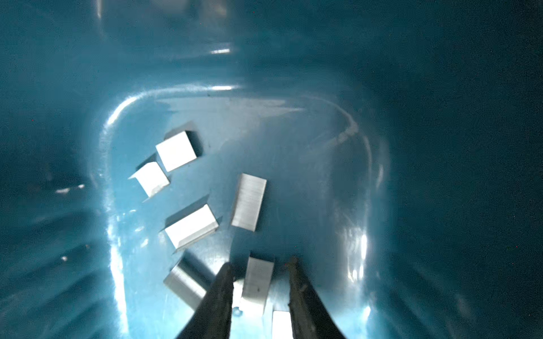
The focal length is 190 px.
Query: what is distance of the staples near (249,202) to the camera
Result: The camera is 9.4 centimeters from the staples near (249,202).
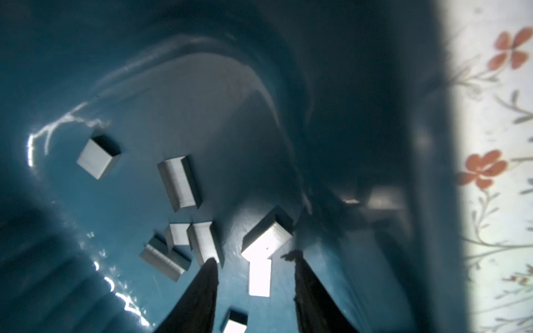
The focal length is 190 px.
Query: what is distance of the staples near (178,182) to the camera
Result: The camera is 9.8 centimeters from the staples near (178,182).
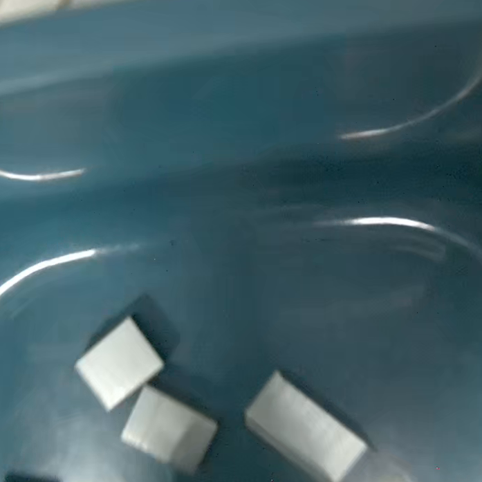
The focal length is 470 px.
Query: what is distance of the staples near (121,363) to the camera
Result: The camera is 10.1 centimeters from the staples near (121,363).
